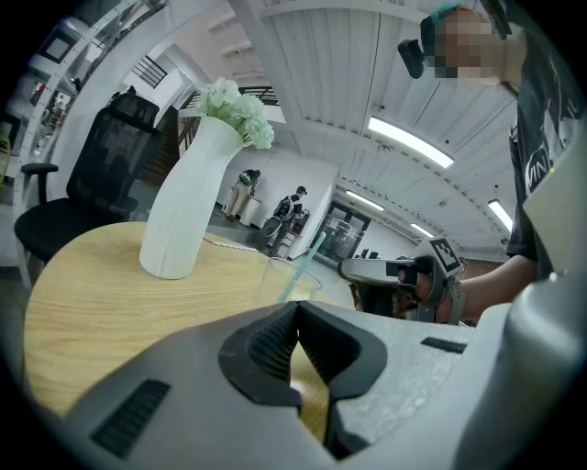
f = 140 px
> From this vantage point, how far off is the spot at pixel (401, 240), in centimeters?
470.8 cm.
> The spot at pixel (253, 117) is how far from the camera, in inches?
6.1 in.
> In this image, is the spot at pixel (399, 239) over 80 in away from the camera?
Yes.
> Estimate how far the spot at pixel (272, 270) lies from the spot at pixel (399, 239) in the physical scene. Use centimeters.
616.1 cm.
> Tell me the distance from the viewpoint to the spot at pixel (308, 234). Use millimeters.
3921 mm.
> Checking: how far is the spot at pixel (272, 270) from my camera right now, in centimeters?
16.0 cm.
